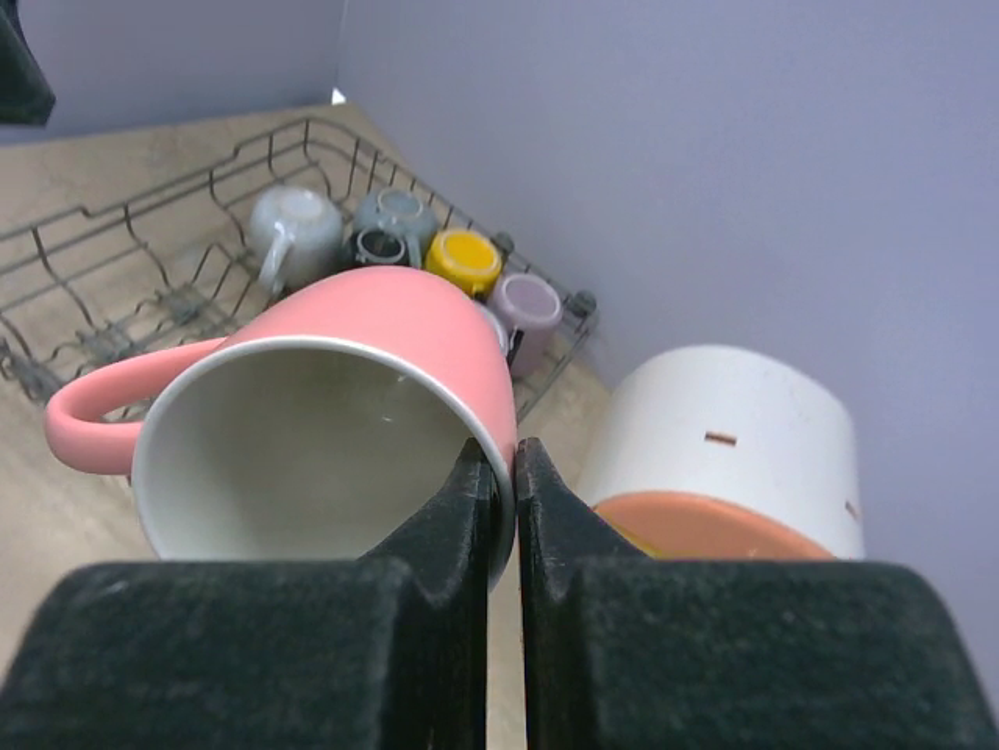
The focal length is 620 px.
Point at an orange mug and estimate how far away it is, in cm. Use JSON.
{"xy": [300, 433], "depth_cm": 17.7}
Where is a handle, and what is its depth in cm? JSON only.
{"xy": [283, 242], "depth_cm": 61.6}
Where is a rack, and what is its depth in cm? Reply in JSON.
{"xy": [150, 272], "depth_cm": 64.3}
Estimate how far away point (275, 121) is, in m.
0.85
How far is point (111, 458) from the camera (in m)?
0.14
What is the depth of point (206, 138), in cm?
78.3
